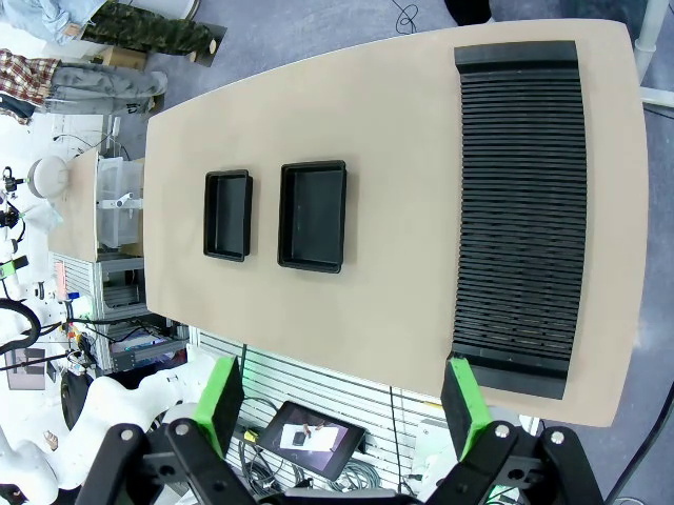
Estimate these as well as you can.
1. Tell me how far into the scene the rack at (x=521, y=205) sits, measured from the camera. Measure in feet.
1.5 ft.
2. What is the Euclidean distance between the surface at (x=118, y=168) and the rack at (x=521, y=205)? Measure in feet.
7.3 ft.
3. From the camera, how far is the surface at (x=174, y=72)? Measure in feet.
7.9 ft.
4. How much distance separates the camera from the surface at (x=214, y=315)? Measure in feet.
2.9 ft.
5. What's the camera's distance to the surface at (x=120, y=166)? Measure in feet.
6.5 ft.
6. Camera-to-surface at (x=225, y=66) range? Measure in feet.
6.7 ft.
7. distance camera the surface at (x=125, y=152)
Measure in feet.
9.6 ft.
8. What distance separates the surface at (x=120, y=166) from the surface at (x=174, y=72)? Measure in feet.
3.1 ft.
